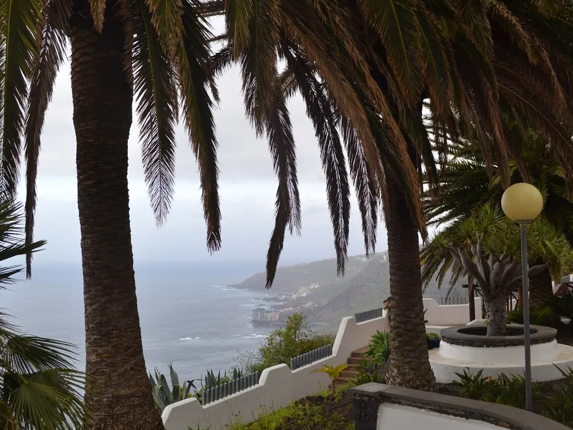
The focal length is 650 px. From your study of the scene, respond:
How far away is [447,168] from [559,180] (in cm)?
251

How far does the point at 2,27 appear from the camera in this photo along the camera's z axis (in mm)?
4951

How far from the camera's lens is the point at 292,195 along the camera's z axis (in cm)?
1162

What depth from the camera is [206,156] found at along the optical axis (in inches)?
232

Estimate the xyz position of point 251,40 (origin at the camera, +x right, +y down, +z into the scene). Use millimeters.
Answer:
(-307, -1516, 5632)

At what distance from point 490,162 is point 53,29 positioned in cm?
645

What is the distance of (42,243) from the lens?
4755 mm

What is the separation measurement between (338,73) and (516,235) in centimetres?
718

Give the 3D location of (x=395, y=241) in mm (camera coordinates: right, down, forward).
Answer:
(1645, 398, 10024)

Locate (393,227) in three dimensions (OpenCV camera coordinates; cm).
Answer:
(163, 18, 1008)

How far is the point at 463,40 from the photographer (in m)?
8.33

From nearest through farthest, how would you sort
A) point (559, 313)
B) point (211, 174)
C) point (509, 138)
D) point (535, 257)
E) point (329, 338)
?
point (211, 174) → point (509, 138) → point (535, 257) → point (559, 313) → point (329, 338)

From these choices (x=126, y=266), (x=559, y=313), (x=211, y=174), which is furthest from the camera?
(x=559, y=313)

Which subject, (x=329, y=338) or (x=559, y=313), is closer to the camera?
(x=559, y=313)

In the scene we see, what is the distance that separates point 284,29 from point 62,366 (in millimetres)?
3904

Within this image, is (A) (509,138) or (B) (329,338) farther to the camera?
(B) (329,338)

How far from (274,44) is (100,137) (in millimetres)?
2346

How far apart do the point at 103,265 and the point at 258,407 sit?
291 inches

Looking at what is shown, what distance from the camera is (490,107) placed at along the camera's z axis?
8.04 meters

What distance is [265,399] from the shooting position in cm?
1375

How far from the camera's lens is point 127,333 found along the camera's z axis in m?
7.04

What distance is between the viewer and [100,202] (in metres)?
7.04

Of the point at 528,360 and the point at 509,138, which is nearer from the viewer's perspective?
the point at 528,360
